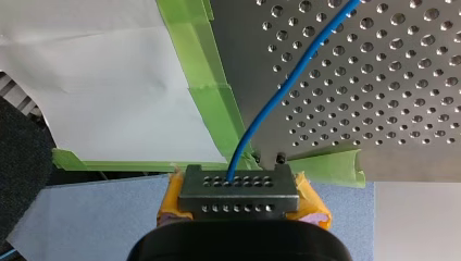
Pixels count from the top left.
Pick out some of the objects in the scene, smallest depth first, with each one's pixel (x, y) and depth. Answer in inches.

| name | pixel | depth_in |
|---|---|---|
| green tape | [188, 26] | 10.7 |
| white paper sheet | [108, 79] | 13.7 |
| green tape | [221, 117] | 13.8 |
| green tape | [343, 169] | 13.9 |
| dark gray fabric | [25, 151] | 17.5 |
| green tape | [94, 165] | 19.8 |
| green tape | [63, 159] | 19.9 |

